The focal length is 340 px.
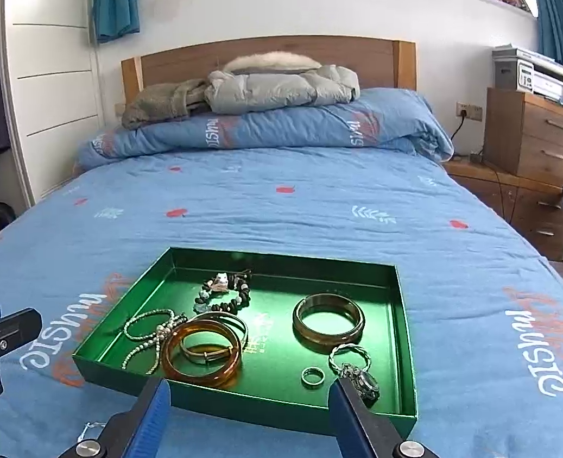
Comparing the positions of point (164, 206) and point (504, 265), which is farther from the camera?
point (164, 206)

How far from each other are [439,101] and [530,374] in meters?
1.728

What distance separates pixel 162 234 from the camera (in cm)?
56.3

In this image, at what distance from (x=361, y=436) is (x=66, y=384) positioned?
0.307 meters

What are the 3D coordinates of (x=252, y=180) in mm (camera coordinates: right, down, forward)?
(-72, -125, 854)

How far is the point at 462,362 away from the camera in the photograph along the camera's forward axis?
28.2cm

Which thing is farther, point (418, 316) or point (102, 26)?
point (102, 26)

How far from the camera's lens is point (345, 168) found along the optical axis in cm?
97.2

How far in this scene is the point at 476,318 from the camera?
0.345m

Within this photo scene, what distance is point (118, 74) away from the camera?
66.78 inches

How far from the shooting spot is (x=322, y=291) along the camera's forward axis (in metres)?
0.396

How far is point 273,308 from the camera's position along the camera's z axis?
36.7 centimetres

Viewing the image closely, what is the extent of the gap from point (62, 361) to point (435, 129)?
1.379 m

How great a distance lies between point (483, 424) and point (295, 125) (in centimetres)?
117.5

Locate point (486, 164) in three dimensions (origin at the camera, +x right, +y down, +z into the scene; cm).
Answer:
(105.5, -38.3, 148.8)

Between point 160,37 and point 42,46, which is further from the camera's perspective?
point 160,37

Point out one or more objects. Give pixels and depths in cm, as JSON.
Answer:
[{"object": "green tray", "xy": [241, 407], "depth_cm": 22.3}]

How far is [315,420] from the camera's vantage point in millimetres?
214
